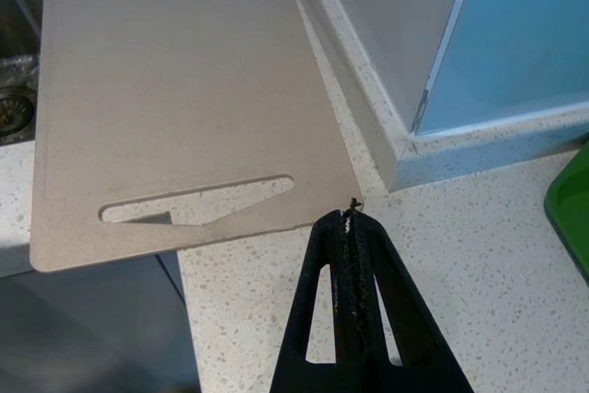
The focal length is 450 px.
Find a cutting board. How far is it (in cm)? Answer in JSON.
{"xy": [185, 110], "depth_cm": 39.5}
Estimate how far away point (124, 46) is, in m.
0.428
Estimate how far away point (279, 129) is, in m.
0.387
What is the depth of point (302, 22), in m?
0.446
